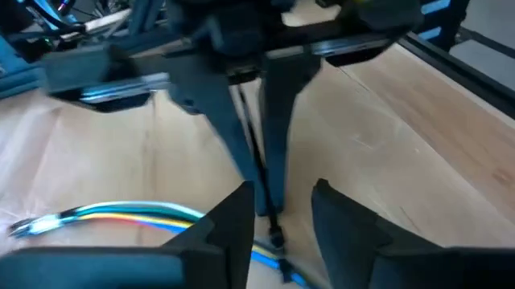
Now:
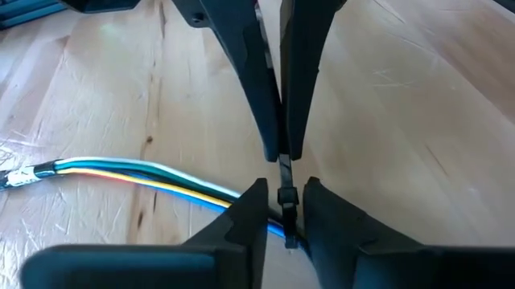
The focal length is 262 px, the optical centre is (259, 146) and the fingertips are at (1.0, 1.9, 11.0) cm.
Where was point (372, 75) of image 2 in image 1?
[347, 140]
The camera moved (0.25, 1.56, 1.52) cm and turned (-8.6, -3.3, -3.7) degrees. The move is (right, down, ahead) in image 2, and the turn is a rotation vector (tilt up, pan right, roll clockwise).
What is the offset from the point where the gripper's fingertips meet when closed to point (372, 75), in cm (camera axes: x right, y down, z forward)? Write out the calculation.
Same point in image 1: (347, 140)
Lens distortion: small
With the camera's turn undone = (347, 140) rotated by (8.6, 3.3, 3.7) degrees = (367, 106)
Disparity in y = 106 − 75 = 31 px
Pixels from centre = 106 − 146 = -40 px
Depth = (focal length × move down − pixels from centre × move ahead) / disparity = (262 × 1.56 − (-40) × 1.52) / 31 = (408.72 − (-60.8)) / 31 = 469.52 / 31 = 15.1 cm
Right of the camera = (x − centre x) × depth / focal length = (372 − 259) × 15.1 / 262 = 6.5 cm
Down from the camera = (y − centre y) × depth / focal length = (75 − 146) × 15.1 / 262 = -4.1 cm
From the fingertips = (right, down, depth) − fingertips = (6.5, -4.1, 15.1) − (1.0, 1.9, 11.0) = (5.5, -6.0, 4.1) cm
Would the fingertips close on that exact spot? no
